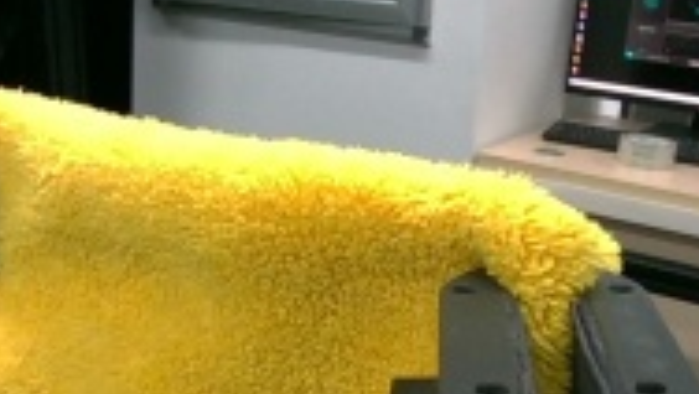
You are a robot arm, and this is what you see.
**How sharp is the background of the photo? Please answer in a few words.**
Somewhat blurry and low in detail.

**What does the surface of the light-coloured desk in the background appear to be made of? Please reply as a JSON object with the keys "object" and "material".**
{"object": "desk surface", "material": "wood or wood-effect laminate"}

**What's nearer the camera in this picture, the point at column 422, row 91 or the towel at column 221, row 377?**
Closer: the towel at column 221, row 377

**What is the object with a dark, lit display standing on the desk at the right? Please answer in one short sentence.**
It is a computer monitor.

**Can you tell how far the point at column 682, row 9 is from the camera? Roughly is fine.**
5 feet, roughly.

